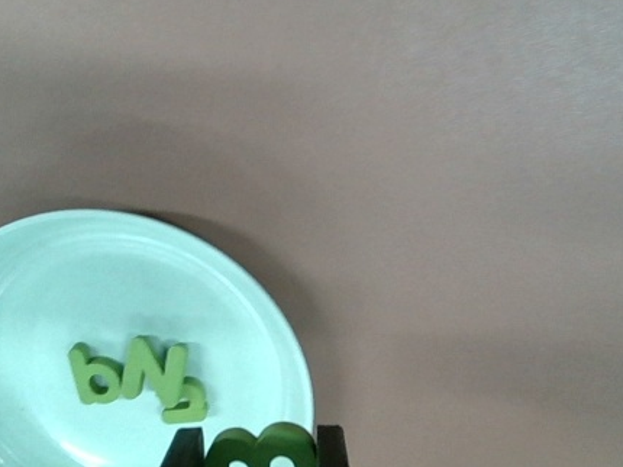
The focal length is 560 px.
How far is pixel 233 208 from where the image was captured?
0.268 metres

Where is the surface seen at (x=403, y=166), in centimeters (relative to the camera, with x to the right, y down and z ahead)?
(4.2, -3.1, 26.0)

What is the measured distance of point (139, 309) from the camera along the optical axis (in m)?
0.277

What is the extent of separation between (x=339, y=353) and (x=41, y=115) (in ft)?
0.606

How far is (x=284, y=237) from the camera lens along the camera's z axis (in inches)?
10.69

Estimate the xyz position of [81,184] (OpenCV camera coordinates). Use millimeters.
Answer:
(-110, -23, 267)

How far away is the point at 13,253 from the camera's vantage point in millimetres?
260

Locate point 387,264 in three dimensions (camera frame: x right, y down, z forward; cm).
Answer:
(3.7, 1.5, 27.4)

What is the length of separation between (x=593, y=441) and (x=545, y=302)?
0.287 feet

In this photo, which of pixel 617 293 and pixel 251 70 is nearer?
pixel 251 70

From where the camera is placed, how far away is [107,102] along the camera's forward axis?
10.06 inches

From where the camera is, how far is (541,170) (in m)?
0.260

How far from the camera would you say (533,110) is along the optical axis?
0.828ft

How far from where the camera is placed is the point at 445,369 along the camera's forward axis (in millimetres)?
289

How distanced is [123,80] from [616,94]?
219 mm

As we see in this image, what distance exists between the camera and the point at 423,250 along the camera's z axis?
271mm

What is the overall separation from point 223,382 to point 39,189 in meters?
0.132

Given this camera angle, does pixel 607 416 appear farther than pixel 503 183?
Yes

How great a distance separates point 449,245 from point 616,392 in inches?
4.75

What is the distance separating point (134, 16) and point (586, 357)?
10.68 inches
